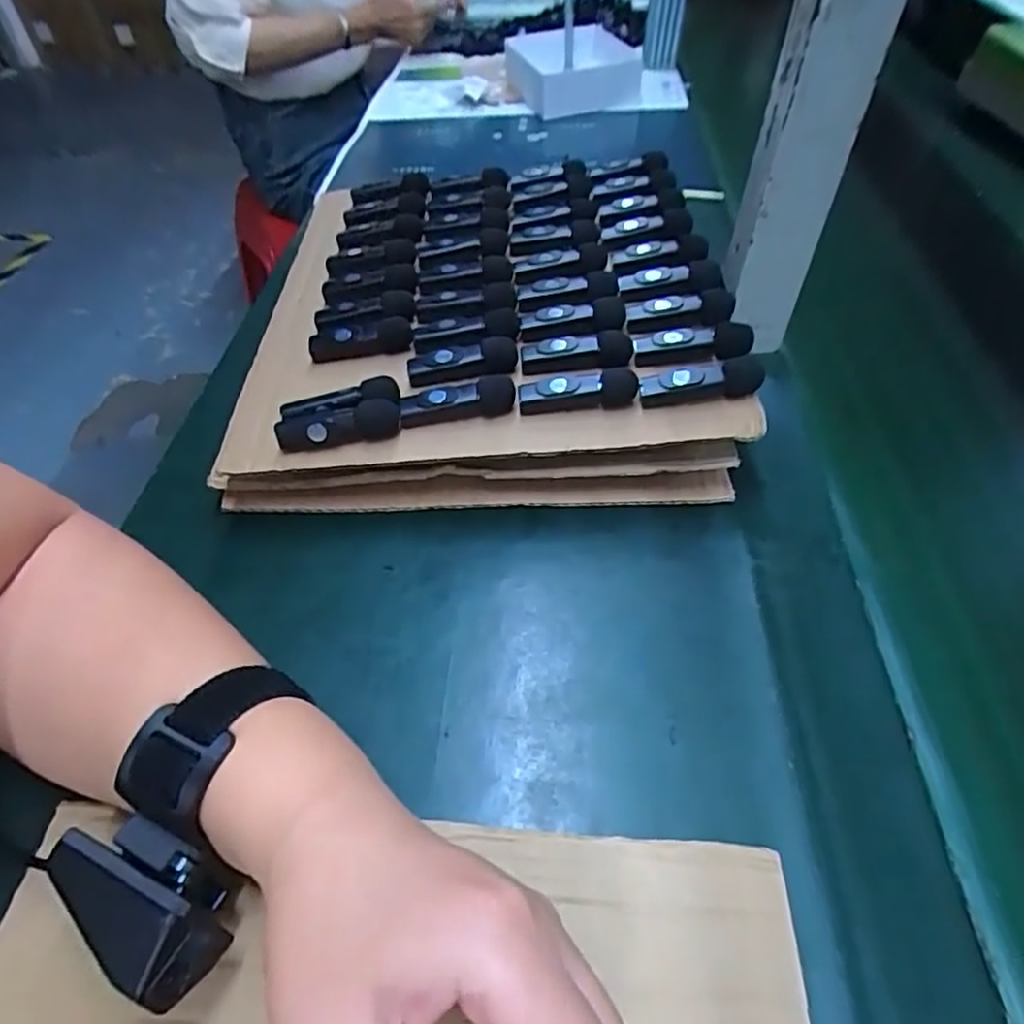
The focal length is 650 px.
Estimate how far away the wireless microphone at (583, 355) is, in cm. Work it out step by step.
Opposite edges: (520, 360), (632, 346)
Real size across the view ≈ 6.6 cm
Size in pixels = √((632 − 520)² + (360 − 346)²) = 113 px
Distance = focal length × real size ÷ size in pixels = 650 × 6.6 ÷ 113 = 38.0 cm
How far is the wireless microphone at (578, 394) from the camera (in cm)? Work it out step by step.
Opposite edges: (518, 399), (639, 386)
Real size across the view ≈ 6.6 cm
Size in pixels = √((639 − 518)² + (399 − 386)²) = 122 px
Distance = focal length × real size ÷ size in pixels = 650 × 6.6 ÷ 122 = 35.2 cm
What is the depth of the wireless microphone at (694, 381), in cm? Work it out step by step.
Opposite edges: (638, 394), (765, 373)
Real size across the view ≈ 6.9 cm
Size in pixels = √((765 − 638)² + (394 − 373)²) = 129 px
Distance = focal length × real size ÷ size in pixels = 650 × 6.9 ÷ 129 = 34.8 cm
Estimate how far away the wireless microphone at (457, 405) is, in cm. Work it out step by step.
Opposite edges: (399, 408), (515, 393)
Real size across the view ≈ 6.4 cm
Size in pixels = √((515 − 399)² + (408 − 393)²) = 117 px
Distance = focal length × real size ÷ size in pixels = 650 × 6.4 ÷ 117 = 35.6 cm
